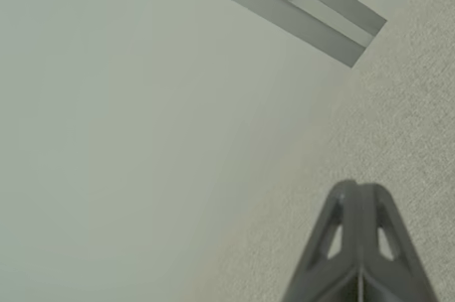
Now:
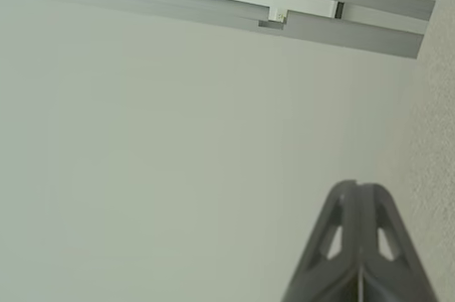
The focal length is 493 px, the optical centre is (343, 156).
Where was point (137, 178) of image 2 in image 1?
[15, 89]
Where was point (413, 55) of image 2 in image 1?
[344, 60]
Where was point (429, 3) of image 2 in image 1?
[375, 17]
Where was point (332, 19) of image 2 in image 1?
out of view
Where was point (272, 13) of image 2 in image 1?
out of view
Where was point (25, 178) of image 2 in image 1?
out of view
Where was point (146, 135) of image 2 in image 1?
[41, 47]
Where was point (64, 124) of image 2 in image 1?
out of view
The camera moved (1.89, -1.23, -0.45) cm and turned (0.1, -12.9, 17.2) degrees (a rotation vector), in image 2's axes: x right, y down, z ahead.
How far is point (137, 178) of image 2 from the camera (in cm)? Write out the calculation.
Match in image 1: (15, 89)
Lens distortion: too large to triangulate
Estimated depth: about 84.5 cm
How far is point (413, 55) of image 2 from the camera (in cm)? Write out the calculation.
Match in image 1: (344, 60)
Lens distortion: small
Without the rotation = (344, 60) rotated by (-0.1, 12.9, -17.2) degrees = (426, 46)
Parallax in x = 426 - 413 = 13 px
Pixels from centre = 426 - 343 = 83 px
Depth = (focal length * move right - pixels from centre * move ahead) / parallax = (493 * 1.89 - 83 * (-0.45)) / 13 = (931.77 - (-37.35)) / 13 = 969.12 / 13 = 74.5 cm
